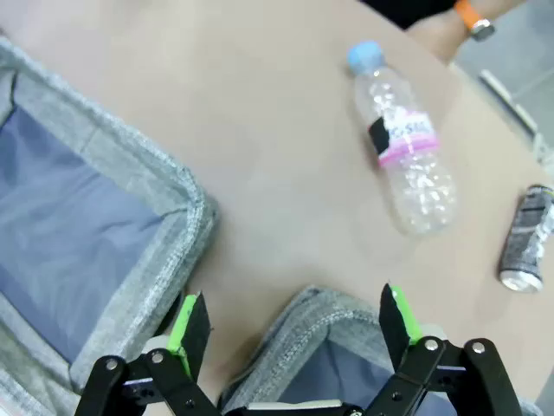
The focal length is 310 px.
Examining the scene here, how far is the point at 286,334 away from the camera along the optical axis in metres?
0.19

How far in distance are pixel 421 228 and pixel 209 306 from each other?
0.18 metres

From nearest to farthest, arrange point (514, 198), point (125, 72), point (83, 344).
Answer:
point (83, 344) → point (125, 72) → point (514, 198)

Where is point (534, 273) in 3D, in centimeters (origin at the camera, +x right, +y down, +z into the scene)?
(25.3, 5.4, 23.1)

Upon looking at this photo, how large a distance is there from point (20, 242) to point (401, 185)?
335 mm

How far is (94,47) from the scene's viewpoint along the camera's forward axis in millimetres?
255

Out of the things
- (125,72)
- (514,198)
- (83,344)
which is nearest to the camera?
(83,344)

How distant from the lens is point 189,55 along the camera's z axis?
0.26 m

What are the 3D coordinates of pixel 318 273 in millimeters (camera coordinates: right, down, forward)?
(34, 45, 251)

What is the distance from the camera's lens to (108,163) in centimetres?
23.4

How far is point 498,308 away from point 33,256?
0.46 meters

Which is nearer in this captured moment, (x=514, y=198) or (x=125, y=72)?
(x=125, y=72)

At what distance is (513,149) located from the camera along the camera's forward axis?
29.7 centimetres

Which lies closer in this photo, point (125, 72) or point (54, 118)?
point (54, 118)

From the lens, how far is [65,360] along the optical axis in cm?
20.9

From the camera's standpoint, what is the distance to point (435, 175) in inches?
8.96

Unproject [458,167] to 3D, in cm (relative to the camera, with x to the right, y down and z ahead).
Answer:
(18.4, -5.0, 28.0)

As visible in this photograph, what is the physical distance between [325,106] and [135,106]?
0.17 meters

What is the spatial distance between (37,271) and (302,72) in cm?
30.1

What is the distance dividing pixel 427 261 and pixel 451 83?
0.20 m

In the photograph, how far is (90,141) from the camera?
0.762ft

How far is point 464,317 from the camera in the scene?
0.26 meters

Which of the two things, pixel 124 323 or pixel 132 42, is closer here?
pixel 124 323
